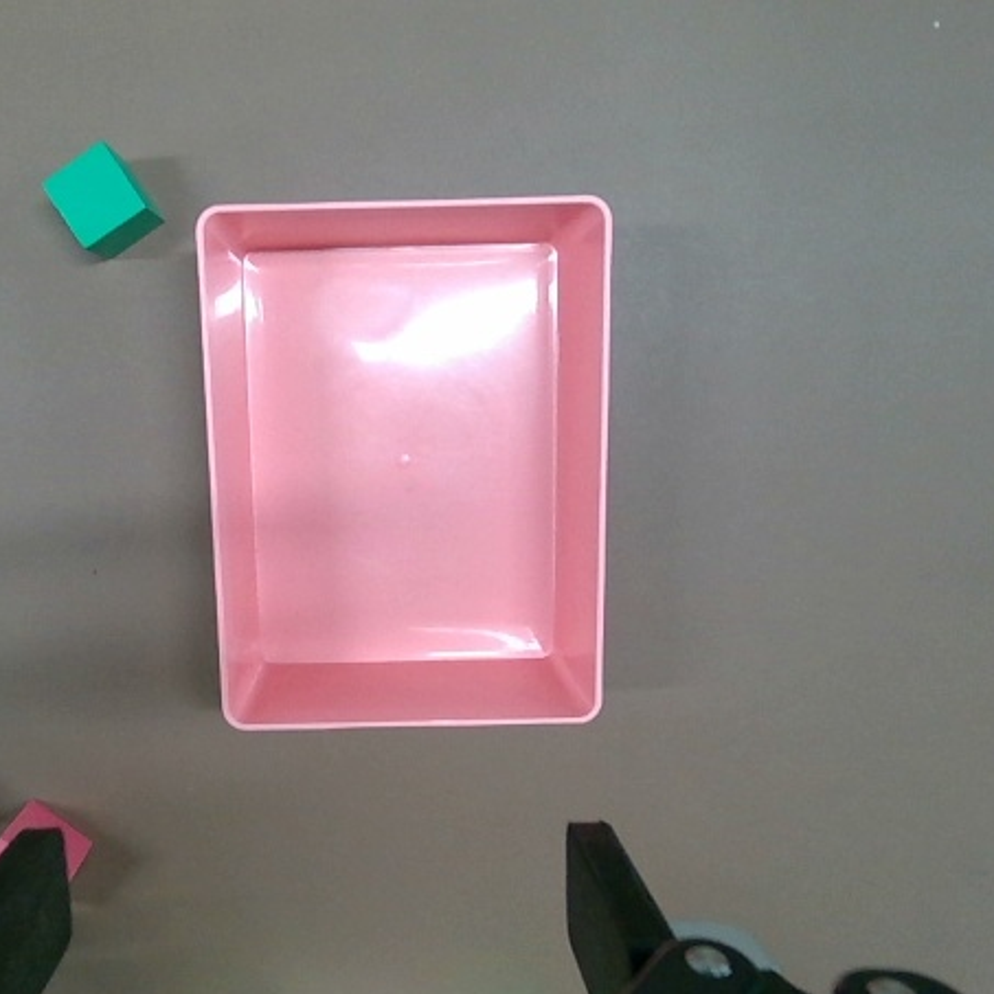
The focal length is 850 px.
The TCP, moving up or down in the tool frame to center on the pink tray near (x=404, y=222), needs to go 21 cm up.
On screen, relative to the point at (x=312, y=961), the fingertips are higher.
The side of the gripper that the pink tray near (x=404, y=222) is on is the right.
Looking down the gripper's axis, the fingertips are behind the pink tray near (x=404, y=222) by 39 cm.
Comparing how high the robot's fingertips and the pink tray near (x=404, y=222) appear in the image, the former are lower.
